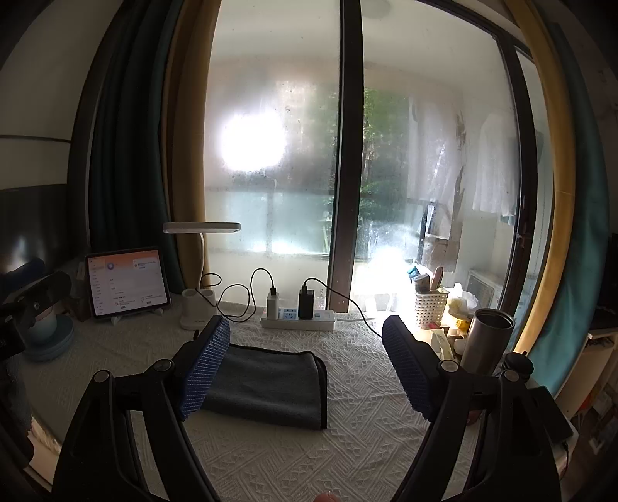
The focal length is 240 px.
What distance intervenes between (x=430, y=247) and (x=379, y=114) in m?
0.48

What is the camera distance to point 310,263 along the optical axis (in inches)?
31.25

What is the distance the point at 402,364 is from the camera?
0.284ft

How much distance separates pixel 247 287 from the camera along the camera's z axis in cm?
80.9

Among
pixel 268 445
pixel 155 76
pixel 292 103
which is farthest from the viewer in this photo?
pixel 292 103

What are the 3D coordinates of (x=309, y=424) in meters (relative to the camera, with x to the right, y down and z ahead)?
(0.004, 0.253, 0.284)

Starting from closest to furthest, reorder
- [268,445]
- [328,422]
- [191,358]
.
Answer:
1. [191,358]
2. [268,445]
3. [328,422]

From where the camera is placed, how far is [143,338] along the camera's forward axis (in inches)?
17.04

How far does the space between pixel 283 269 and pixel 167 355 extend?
0.47 meters

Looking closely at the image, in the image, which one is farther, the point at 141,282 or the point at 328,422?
the point at 141,282

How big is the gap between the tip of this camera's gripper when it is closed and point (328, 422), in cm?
28.6

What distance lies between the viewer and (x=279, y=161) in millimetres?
712

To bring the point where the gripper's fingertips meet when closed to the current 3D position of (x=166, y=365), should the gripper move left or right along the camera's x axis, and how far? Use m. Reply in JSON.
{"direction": "left", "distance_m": 0.054}

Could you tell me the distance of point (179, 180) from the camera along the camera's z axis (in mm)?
552

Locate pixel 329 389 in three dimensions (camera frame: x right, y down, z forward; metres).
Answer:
(0.041, 0.246, 0.375)

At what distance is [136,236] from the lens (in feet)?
2.00

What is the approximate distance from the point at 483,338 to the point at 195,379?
0.42m

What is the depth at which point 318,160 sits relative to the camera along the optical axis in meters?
0.71

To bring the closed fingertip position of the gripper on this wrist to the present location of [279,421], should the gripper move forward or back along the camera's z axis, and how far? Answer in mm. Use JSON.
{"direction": "forward", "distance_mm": 158}

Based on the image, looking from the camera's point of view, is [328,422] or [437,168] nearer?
[328,422]

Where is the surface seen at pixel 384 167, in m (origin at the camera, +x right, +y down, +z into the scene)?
(0.244, -0.266, 0.688)

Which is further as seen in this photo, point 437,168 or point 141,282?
point 437,168

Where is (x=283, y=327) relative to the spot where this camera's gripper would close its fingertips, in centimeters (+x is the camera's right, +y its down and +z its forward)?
(-6.0, 15.4, 44.9)

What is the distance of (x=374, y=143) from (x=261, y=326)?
633mm

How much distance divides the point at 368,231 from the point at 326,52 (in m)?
0.66

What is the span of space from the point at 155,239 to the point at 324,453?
0.67 metres

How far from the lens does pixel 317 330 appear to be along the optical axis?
22.81 inches
